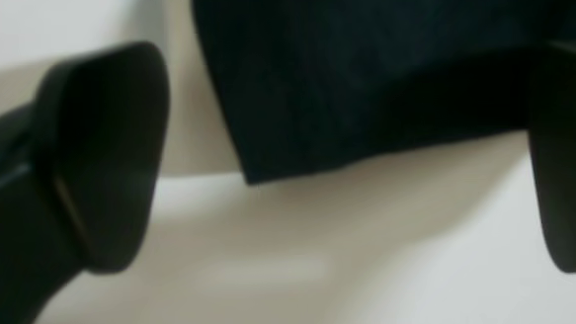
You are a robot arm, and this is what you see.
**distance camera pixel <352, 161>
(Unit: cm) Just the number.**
12.1

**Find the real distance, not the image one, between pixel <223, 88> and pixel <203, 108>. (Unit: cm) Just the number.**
1.1

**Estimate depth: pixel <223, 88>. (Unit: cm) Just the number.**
12.0

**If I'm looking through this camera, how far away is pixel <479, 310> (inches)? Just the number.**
5.3

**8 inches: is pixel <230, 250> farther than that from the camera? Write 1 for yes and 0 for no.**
0

